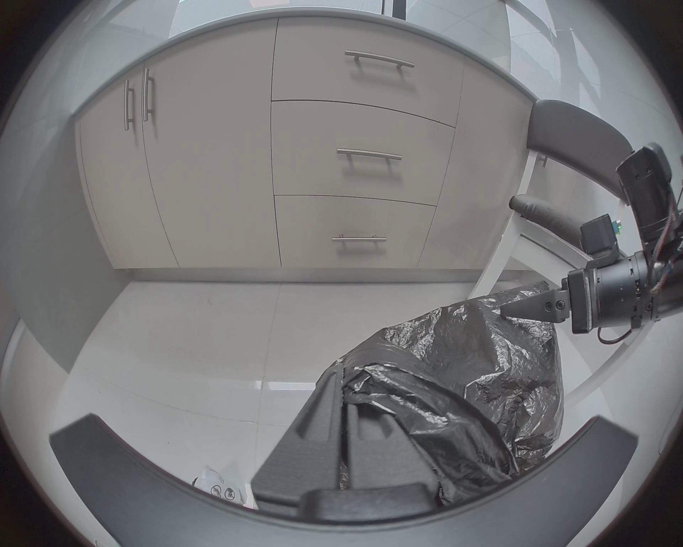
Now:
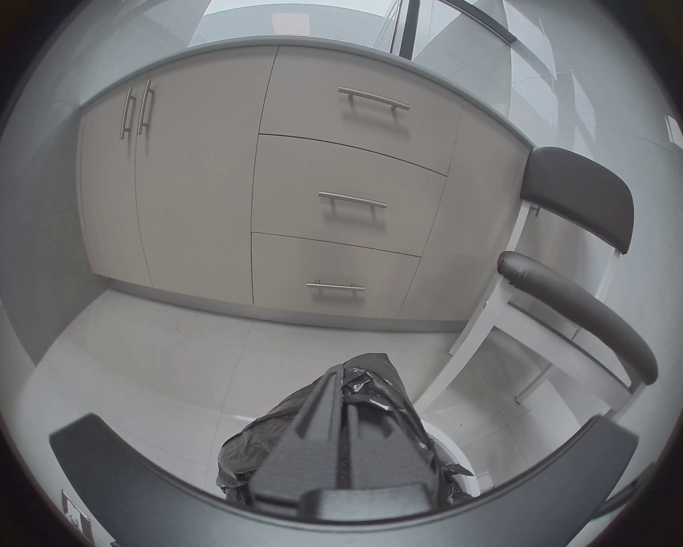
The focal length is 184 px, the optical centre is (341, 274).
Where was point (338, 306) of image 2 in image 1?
[362, 259]
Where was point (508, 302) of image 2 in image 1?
[521, 235]
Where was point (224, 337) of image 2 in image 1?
[256, 302]
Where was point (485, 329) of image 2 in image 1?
[501, 261]
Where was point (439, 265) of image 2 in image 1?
[454, 214]
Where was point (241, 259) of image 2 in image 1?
[266, 223]
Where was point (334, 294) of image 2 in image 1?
[358, 248]
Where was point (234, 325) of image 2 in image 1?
[264, 290]
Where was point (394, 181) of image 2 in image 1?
[406, 134]
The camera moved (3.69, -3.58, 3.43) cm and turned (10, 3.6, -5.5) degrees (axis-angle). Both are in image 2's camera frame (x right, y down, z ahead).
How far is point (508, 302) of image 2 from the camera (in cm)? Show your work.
Same point in image 1: (521, 235)
Lens distortion: too large to triangulate
Estimated depth ≈ 20.4 cm
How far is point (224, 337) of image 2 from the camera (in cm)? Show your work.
Same point in image 1: (256, 302)
Lens distortion: too large to triangulate
Estimated depth ≈ 50.5 cm
